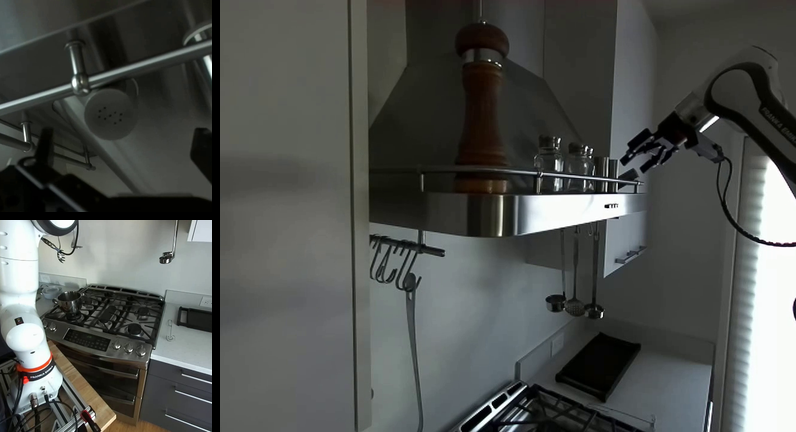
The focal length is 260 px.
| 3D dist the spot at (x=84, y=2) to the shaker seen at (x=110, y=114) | 7.3cm. |
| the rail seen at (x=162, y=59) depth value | 15.9cm. |
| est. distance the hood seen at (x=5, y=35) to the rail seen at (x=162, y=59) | 10.3cm. |
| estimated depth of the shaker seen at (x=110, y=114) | 17.2cm. |
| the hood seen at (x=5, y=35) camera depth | 16.7cm. |
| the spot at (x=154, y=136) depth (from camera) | 25.9cm. |
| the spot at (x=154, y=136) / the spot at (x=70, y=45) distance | 13.2cm. |
